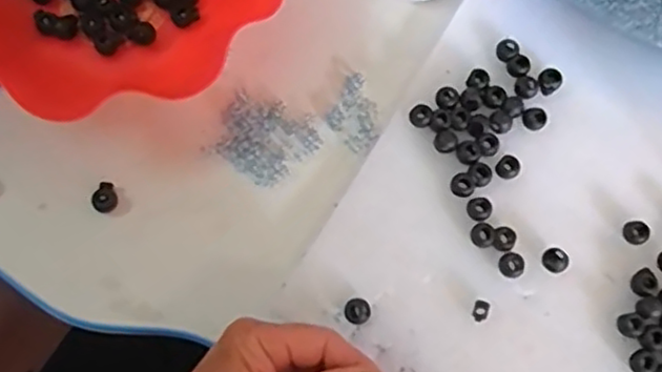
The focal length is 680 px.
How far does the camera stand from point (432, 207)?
17.02 inches

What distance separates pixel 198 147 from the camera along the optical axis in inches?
17.57

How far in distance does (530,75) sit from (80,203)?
310 mm

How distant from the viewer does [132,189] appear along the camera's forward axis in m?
0.439

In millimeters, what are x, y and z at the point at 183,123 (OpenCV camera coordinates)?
(-97, -41, 448)

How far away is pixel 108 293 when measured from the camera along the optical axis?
0.420 m

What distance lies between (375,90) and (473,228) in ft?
0.388

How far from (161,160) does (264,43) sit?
0.113 m

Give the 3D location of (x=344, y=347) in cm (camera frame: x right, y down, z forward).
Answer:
(0.7, 8.6, 36.0)

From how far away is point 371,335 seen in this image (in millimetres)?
412

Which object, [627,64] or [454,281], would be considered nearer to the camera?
[454,281]

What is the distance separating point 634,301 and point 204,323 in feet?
0.868

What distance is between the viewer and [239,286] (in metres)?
0.421

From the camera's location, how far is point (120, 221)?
433 mm

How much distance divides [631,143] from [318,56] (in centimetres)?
22.2

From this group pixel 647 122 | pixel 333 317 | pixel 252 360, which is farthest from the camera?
pixel 647 122

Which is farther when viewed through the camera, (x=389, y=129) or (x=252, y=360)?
(x=389, y=129)

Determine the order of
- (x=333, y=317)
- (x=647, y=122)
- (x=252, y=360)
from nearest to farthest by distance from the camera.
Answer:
(x=252, y=360) → (x=333, y=317) → (x=647, y=122)

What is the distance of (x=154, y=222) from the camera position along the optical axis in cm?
43.3

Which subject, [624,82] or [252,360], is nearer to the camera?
[252,360]

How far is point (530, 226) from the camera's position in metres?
0.430

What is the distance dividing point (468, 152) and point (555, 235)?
0.249ft

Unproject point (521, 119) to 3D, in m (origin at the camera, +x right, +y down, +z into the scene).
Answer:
(0.127, -0.045, 0.453)
